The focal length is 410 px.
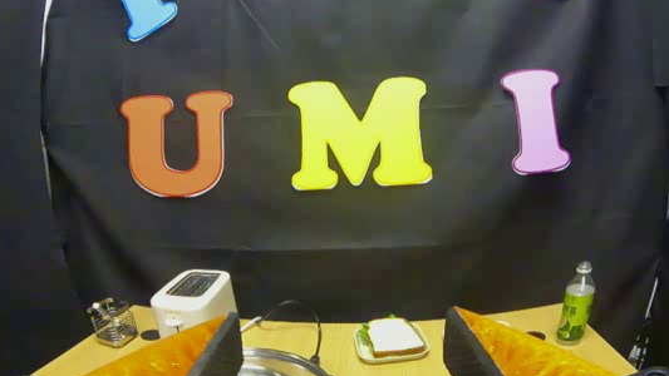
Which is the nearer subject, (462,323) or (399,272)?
(462,323)

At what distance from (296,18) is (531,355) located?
0.966m

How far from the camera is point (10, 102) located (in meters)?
0.751

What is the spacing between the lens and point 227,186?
94.1cm

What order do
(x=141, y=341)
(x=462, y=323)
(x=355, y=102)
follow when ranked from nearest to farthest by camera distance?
(x=462, y=323), (x=141, y=341), (x=355, y=102)

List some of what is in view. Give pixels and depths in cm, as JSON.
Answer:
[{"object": "toaster", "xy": [193, 298], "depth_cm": 68.6}, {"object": "green bottle", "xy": [575, 302], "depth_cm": 59.3}]

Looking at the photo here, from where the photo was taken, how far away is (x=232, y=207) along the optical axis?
0.944 m

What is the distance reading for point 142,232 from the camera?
94.6 cm

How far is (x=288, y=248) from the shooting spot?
3.105 ft

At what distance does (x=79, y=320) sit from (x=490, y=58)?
136.4cm

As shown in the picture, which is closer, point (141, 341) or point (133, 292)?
point (141, 341)

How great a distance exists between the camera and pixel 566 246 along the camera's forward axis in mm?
912

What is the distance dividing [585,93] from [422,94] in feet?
1.436

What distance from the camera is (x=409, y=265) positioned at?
0.940m

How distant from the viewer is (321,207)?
940 mm

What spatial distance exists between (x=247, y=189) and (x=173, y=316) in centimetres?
39.7

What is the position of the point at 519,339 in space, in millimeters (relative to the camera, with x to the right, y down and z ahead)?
(61, 60, 117)

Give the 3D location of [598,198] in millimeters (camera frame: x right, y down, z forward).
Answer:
(678, 51, 881)
